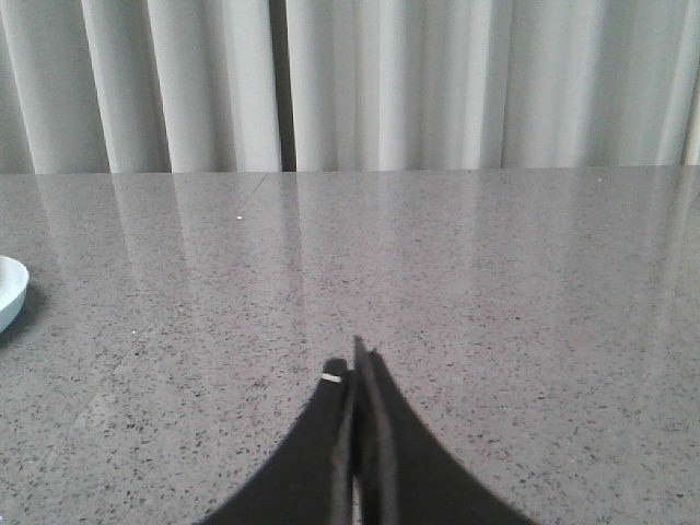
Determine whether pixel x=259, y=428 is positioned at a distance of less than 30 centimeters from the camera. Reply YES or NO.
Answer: YES
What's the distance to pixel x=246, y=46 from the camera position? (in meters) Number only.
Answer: 0.691
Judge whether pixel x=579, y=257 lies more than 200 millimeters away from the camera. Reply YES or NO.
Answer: YES
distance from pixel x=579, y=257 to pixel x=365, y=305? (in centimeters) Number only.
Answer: 18.9
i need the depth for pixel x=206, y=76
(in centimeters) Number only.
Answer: 72.9
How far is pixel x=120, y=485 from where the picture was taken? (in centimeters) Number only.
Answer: 22.4
